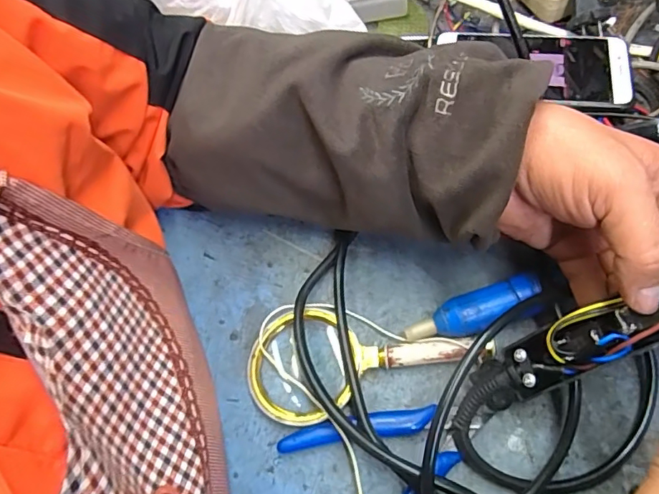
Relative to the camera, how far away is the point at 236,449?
1.040 feet

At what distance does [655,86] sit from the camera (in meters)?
0.367

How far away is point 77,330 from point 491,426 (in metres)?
0.224

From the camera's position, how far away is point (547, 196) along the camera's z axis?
8.76 inches

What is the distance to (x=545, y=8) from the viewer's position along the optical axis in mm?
402

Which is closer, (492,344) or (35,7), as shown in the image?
(35,7)

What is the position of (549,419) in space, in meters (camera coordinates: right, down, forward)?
(0.133, 0.103, 0.292)

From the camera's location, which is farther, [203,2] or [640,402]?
[203,2]

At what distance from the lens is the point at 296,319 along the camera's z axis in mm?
326

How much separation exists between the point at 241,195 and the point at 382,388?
148 millimetres

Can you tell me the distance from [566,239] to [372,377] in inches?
5.75

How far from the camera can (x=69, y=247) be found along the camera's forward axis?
230 millimetres

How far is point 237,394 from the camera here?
330 mm

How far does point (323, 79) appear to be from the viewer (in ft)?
0.863

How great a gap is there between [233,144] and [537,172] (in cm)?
16.7

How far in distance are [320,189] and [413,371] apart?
129 millimetres

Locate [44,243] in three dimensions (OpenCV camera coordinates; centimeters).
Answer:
(-10.9, -0.3, 21.8)

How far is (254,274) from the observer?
36.2cm

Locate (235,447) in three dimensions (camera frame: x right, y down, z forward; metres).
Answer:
(-0.052, 0.117, 0.317)

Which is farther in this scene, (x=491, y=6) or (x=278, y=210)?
(x=491, y=6)

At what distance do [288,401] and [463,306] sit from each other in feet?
0.400

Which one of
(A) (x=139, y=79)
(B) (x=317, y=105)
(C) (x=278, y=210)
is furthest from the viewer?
(C) (x=278, y=210)

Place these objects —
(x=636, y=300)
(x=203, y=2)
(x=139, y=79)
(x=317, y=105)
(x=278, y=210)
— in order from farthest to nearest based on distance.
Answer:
(x=203, y=2), (x=278, y=210), (x=139, y=79), (x=317, y=105), (x=636, y=300)
